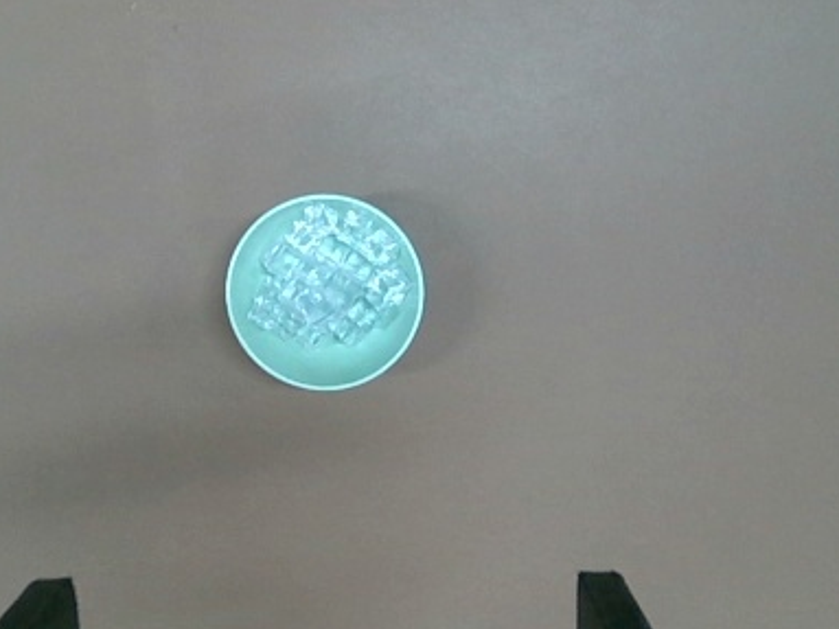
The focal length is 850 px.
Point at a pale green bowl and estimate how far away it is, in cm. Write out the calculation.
Location: (331, 367)
Edges: (255, 222), (393, 360)
Size in the image = √((393 - 255)² + (360 - 222)²) = 195 px
Real size ≈ 13.3 cm
Distance from the camera = focal length × real size / size in the image = 850 × 13.3 / 195 = 58.0 cm
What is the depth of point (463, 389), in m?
0.64
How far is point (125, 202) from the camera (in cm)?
61.8
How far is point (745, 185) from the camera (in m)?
0.62
